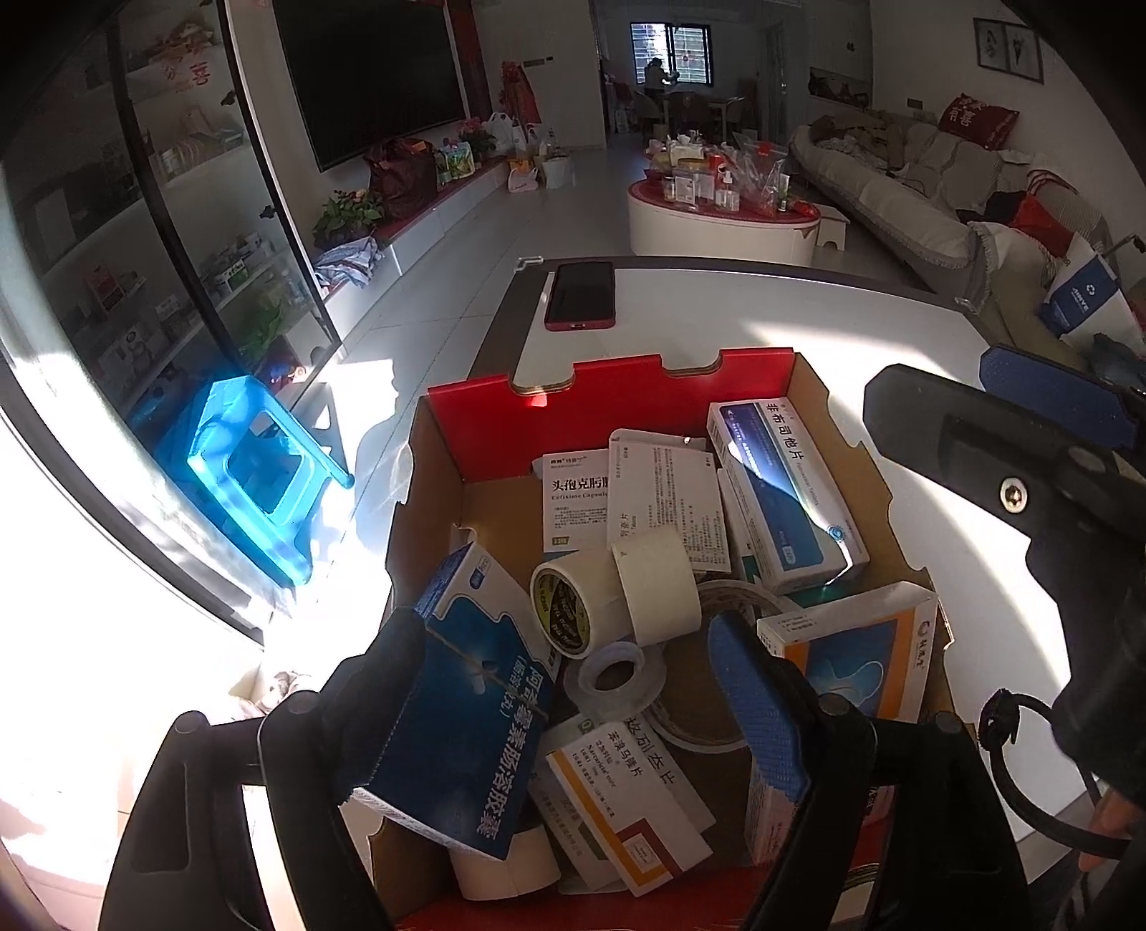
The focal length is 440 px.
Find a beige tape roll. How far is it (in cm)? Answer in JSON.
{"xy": [660, 581], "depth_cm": 17.7}
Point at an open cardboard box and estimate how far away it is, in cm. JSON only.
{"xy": [609, 408], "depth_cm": 26.5}
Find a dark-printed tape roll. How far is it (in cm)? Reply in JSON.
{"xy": [573, 601], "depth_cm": 19.8}
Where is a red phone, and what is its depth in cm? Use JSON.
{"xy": [580, 293], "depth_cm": 39.9}
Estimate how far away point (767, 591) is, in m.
0.200
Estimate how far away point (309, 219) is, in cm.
137.2
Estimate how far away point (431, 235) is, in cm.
204.8
